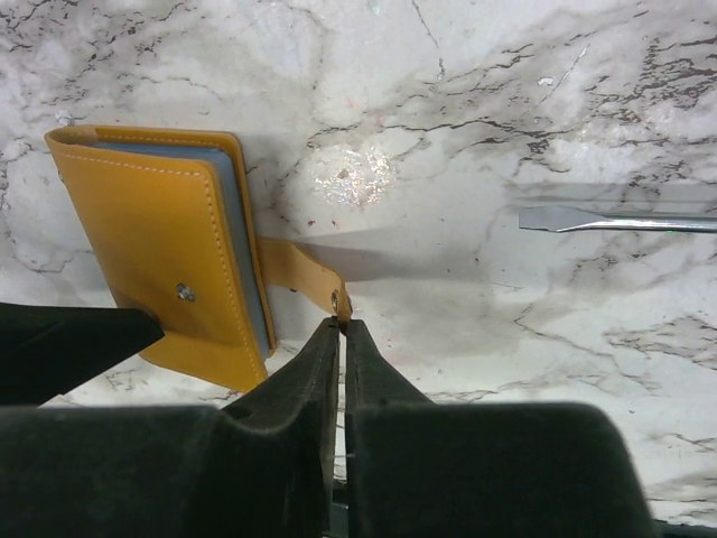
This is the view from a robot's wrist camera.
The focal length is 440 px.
Input: How far is the point at [428, 213] from me, looking through this camera? Use a full sentence.
Output: Relative to the camera, the point at [428, 213] sits at a depth of 0.151 m.
Input: What depth would a depth sensor at the camera report for the point at [137, 312]? Use a full sentence.
Output: From the viewpoint of this photo, the point at [137, 312] is 0.179 m away.
Input: How distant is the point at [415, 450] from the point at [550, 55]? Use a full sentence.
Output: distance from the point at [550, 55] to the point at [415, 450] is roughly 0.120 m
Input: Depth estimate for the point at [561, 31], please. Use a full sentence.
Output: From where the picture was taken, the point at [561, 31] is about 0.113 m away.
Input: Judge whether the point at [231, 262] lies more than 0.069 m away from the camera.
Output: yes
Input: So how far away from us is the point at [550, 55] in this picture? Use a full sentence.
Output: The image puts the point at [550, 55] at a depth of 0.116 m.
Input: How much is the distance from the point at [231, 262] to the point at [561, 31]? Use a full sentence.
Output: The direct distance between the point at [231, 262] and the point at [561, 31] works out to 0.119 m.
Input: Which of the point at [37, 121] and the point at [415, 450] is at the greater distance from the camera? Use a full sentence.
Output: Checking the point at [37, 121] against the point at [415, 450], the farther from the camera turns out to be the point at [37, 121].
